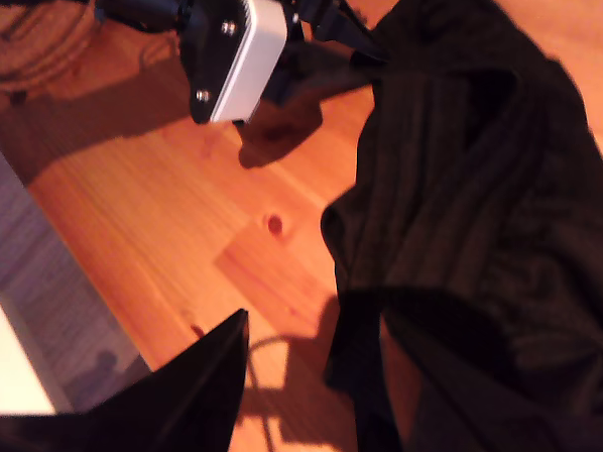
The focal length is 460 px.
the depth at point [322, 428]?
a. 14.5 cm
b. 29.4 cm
b.
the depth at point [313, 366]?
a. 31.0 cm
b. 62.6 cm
a.
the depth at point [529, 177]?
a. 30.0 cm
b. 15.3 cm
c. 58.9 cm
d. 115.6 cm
a.
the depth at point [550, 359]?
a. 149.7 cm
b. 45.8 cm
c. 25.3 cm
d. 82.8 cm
c.
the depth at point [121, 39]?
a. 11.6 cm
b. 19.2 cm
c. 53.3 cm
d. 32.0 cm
c.
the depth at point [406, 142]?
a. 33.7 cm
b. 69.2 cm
a.
